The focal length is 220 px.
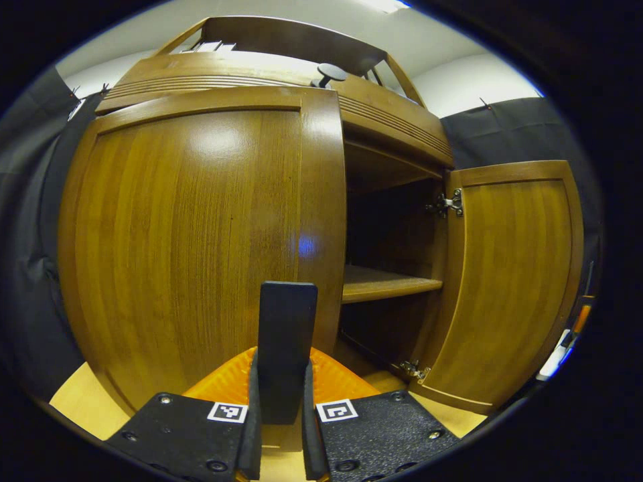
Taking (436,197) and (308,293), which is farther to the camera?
(436,197)

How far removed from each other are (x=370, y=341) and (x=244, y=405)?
1.671ft

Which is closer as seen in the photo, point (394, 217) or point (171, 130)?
point (171, 130)

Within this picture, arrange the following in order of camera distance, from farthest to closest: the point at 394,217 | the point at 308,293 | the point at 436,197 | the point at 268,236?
the point at 394,217 > the point at 436,197 > the point at 268,236 > the point at 308,293

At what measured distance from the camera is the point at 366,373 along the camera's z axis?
41.6cm

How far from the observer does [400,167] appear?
0.31 meters

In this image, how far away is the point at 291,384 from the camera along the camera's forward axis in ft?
0.33

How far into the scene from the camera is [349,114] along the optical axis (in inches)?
8.69

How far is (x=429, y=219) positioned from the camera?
36.0 cm

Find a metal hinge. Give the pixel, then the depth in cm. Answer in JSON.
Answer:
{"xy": [445, 204], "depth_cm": 31.5}

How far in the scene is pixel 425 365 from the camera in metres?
0.32

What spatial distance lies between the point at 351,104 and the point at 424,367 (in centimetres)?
51.2

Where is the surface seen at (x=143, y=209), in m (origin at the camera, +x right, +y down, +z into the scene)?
(-0.134, -0.029, 0.120)

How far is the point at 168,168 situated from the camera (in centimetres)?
12.5

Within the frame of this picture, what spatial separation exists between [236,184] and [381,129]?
212 millimetres

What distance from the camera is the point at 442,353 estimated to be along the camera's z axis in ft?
0.96

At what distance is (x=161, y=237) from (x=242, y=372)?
0.395 ft

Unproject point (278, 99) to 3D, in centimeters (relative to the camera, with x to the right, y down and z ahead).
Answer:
(-2.9, -14.1, 14.7)
